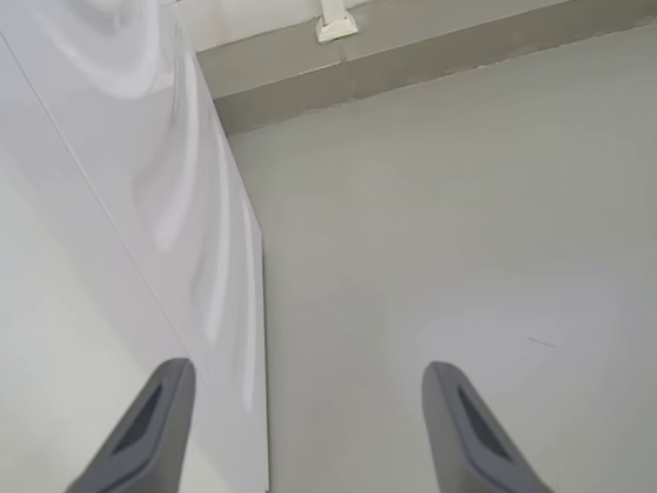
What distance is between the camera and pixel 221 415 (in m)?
0.38

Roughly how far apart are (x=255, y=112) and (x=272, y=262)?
0.28 metres

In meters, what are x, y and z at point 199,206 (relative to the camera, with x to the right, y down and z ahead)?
(-0.098, -0.030, 0.444)

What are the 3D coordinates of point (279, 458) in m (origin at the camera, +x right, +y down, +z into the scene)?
(-0.042, 0.184, 0.491)

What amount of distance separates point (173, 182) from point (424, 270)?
0.986ft

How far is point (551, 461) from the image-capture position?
1.431 feet

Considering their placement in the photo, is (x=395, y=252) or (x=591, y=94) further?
(x=591, y=94)

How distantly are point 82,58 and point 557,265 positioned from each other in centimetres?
45.6

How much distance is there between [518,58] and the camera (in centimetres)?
82.2

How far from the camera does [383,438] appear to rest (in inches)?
18.90

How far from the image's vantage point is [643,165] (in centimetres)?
63.7

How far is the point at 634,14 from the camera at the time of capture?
0.83 metres

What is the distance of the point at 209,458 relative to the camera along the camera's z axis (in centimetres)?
34.9

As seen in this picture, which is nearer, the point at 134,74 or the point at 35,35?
the point at 35,35

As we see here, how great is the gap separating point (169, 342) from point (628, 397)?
0.36m

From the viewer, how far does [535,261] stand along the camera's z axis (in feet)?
1.89

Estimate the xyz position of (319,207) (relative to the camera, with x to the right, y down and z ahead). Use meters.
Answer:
(-0.010, -0.045, 0.706)

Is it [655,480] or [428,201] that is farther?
[428,201]

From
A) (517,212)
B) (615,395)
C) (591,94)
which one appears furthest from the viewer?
(591,94)

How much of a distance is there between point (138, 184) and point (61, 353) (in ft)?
0.34

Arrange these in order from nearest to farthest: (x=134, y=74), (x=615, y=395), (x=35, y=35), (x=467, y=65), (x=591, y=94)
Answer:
(x=35, y=35) → (x=134, y=74) → (x=615, y=395) → (x=591, y=94) → (x=467, y=65)

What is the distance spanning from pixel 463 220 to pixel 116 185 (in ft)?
1.40

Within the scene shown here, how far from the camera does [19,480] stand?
35.7cm
